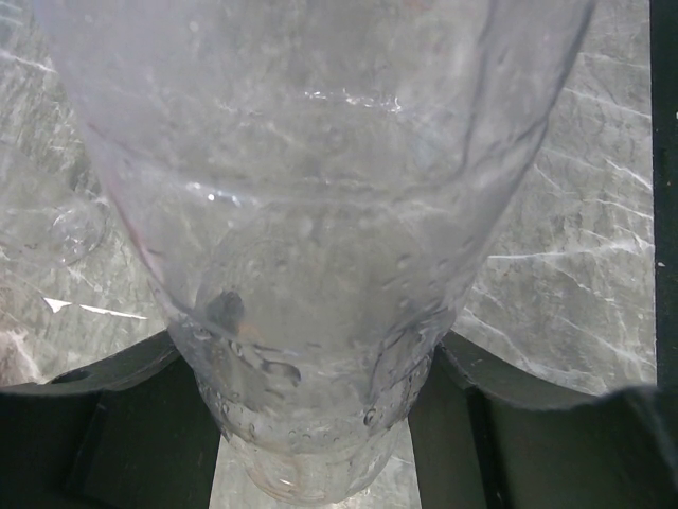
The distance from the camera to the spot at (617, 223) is 259 millimeters.
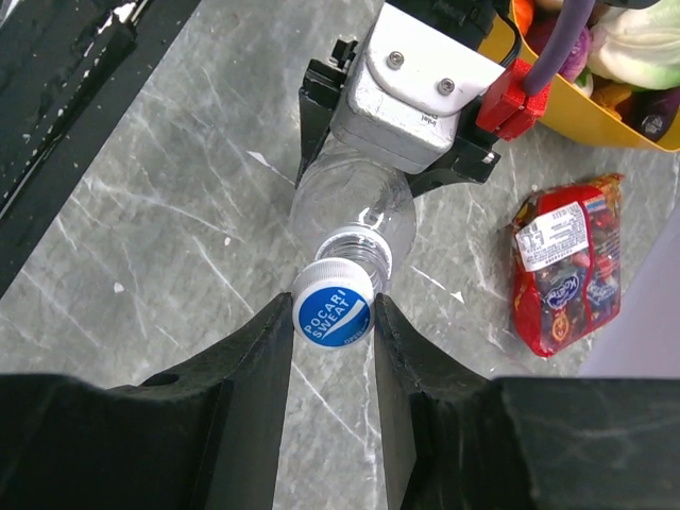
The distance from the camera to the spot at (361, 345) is 493 millimeters.
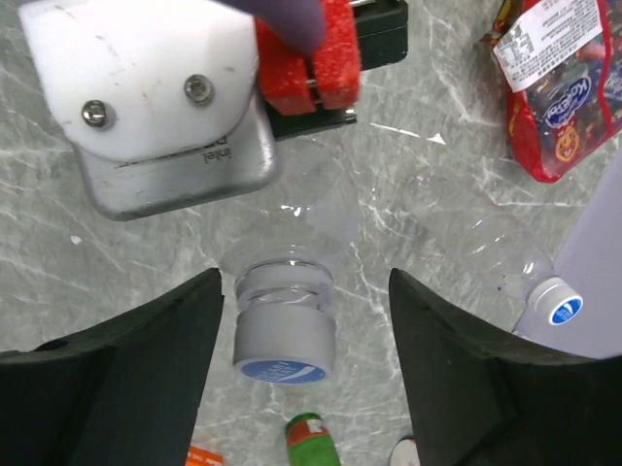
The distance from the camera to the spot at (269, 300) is 111 millimeters.
